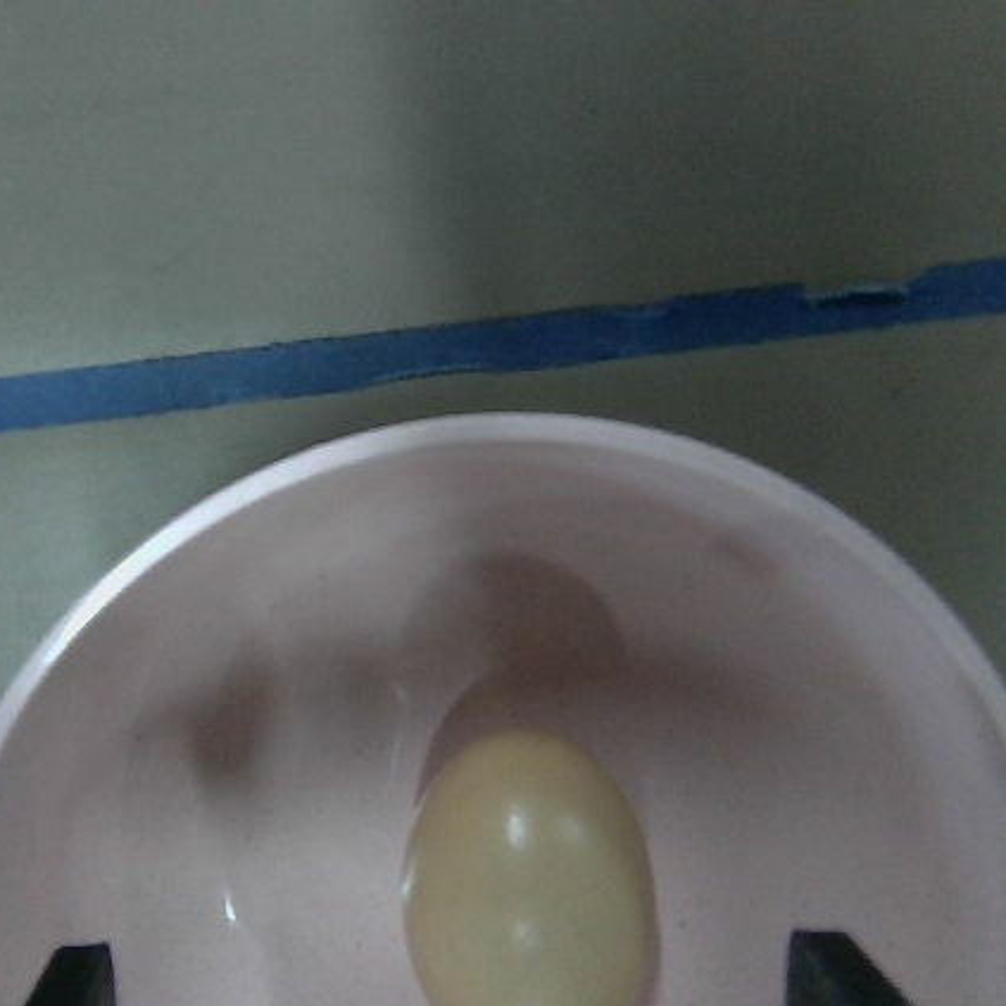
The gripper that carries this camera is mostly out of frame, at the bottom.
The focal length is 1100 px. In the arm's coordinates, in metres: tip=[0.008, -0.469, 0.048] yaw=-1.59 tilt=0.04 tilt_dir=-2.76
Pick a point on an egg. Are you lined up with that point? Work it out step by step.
Egg: pixel (526, 869)
Where the gripper would land: (430, 911)
Gap right in the picture ~ 0.015 m
Gap up in the picture ~ 0.008 m
Picture right, in the arm's axes = (cos(yaw), sin(yaw)) = (cos(-1.59), sin(-1.59)) = (-0.019, -1.000)
Picture up, in the arm's axes = (-sin(yaw), cos(yaw)) = (1.000, -0.019)
Move = gap right * picture right + gap up * picture up = 0.015 * (-0.019, -1.000) + 0.008 * (1.000, -0.019) = (0.008, -0.015) m
Target = tip + move = (0.008, -0.469) + (0.008, -0.015) = (0.016, -0.484) m
Length of the move = sqrt(0.008**2 + (-0.015)**2) = 0.017 m
Lined up (within 0.02 m)? 0.017 < 0.02, so yes
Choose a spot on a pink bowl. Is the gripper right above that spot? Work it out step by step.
Pink bowl: pixel (198, 771)
Where the gripper would land: (430, 911)
Gap right in the picture ~ -0.040 m
Gap up in the picture ~ 0.018 m
Picture right, in the arm's axes = (cos(yaw), sin(yaw)) = (cos(-1.59), sin(-1.59)) = (-0.019, -1.000)
Picture up, in the arm's axes = (-sin(yaw), cos(yaw)) = (1.000, -0.019)
Move = gap right * picture right + gap up * picture up = -0.040 * (-0.019, -1.000) + 0.018 * (1.000, -0.019) = (0.019, 0.040) m
Target = tip + move = (0.008, -0.469) + (0.019, 0.040) = (0.027, -0.429) m
Length of the move = sqrt(0.019**2 + 0.040**2) = 0.044 m
Lined up (within 0.02 m)? 0.044 >= 0.02, so no
